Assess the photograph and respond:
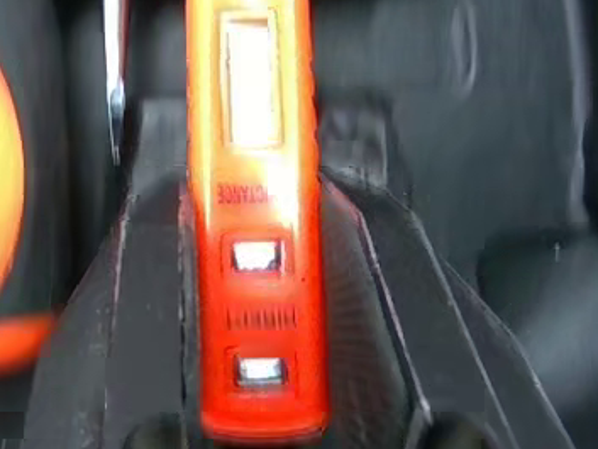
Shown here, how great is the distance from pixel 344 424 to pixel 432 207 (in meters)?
0.049

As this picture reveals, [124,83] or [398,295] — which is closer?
[398,295]

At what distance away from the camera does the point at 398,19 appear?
0.117 metres

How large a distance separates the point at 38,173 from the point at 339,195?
4.6 cm

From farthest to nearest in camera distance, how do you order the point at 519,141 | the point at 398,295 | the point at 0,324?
the point at 519,141 → the point at 0,324 → the point at 398,295

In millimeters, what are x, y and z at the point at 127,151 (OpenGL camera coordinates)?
(-27, 11, -101)

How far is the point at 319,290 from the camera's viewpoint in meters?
0.088

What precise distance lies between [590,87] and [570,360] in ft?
0.154

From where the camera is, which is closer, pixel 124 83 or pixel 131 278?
pixel 131 278

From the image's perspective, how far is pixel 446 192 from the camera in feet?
0.387

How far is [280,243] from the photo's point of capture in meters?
0.087

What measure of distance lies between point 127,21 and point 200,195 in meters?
0.036

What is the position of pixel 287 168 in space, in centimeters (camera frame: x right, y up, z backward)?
(-0.2, 0.8, -8.9)

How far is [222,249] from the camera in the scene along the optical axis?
0.086 meters

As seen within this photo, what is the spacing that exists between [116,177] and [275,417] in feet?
0.145

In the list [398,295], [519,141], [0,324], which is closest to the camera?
[398,295]

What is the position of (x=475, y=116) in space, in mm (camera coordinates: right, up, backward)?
(30, 19, -119)

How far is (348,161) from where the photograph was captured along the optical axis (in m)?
0.102

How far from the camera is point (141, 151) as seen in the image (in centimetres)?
10.0

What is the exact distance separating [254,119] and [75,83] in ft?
0.115

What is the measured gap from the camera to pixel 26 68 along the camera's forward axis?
0.098 m

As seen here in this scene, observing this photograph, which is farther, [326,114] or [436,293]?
[326,114]

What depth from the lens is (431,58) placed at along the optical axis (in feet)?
0.387
